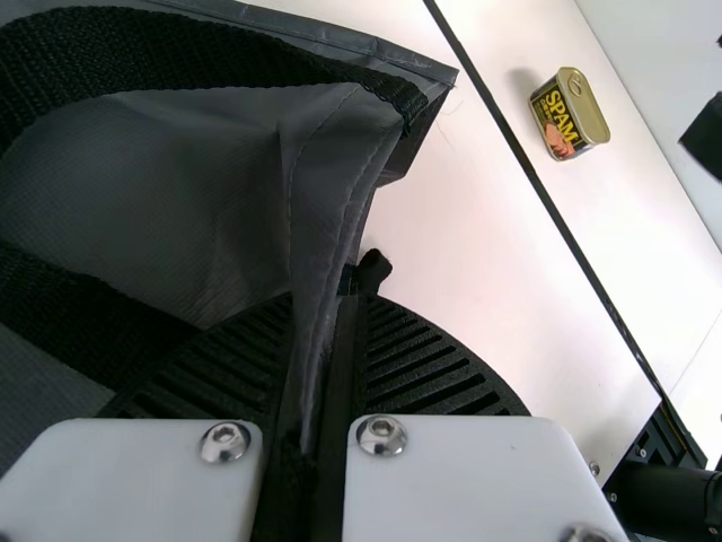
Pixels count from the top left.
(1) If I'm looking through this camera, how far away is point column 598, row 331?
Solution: 0.46 m
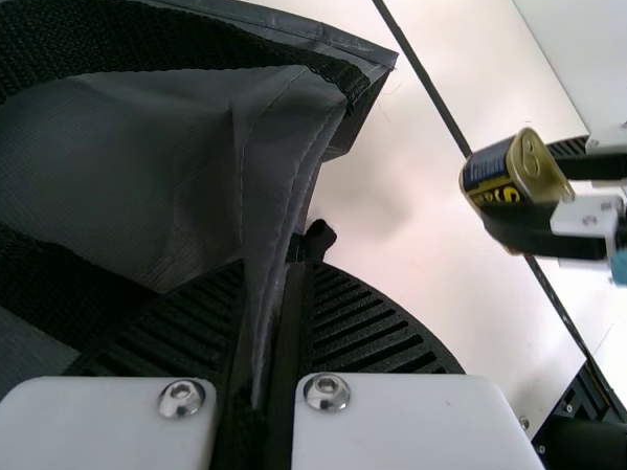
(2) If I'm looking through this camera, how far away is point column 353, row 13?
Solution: 0.44 m
